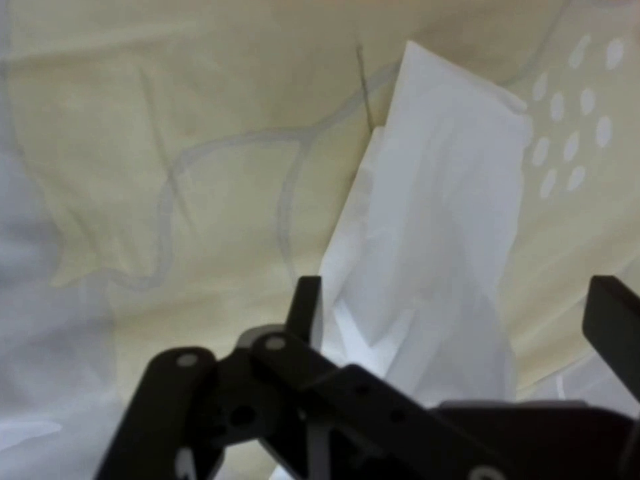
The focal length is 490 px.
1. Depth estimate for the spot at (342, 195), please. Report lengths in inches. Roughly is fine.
About 8 in
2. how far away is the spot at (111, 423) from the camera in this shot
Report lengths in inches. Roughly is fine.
About 8 in
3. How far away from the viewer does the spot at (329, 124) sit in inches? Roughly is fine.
About 8 in
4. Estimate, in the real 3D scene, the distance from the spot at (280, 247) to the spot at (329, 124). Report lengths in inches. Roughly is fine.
About 2 in
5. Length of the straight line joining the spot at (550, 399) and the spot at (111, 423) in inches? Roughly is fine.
About 13 in
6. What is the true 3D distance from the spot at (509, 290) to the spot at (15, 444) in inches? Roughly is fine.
About 9 in
